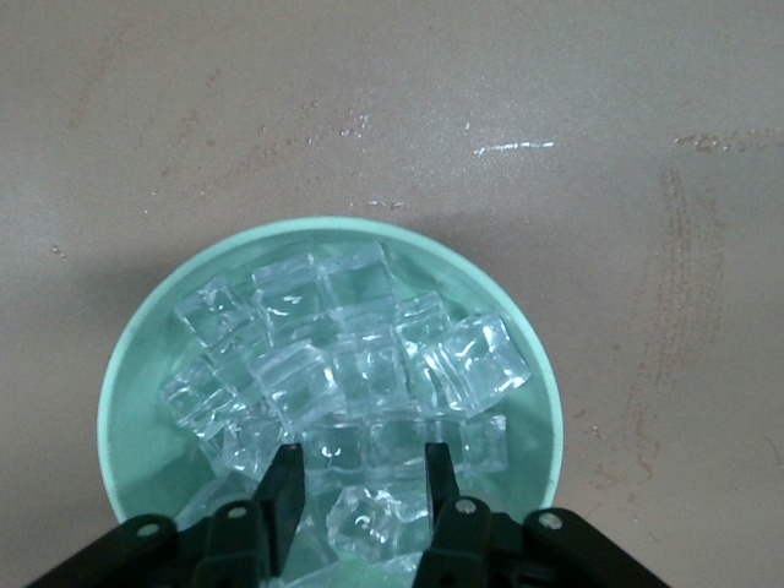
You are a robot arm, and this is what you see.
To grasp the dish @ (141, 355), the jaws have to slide left.
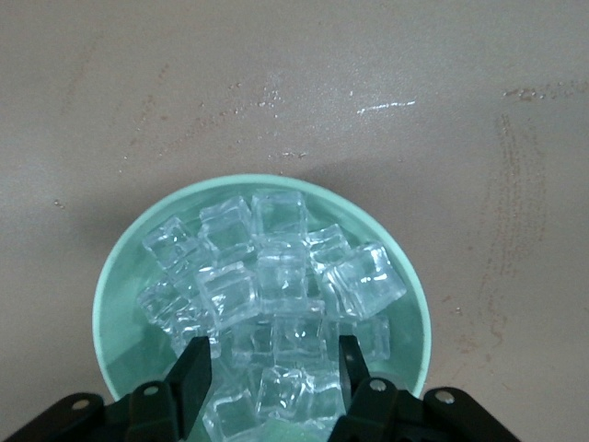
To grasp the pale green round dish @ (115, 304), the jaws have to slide left.
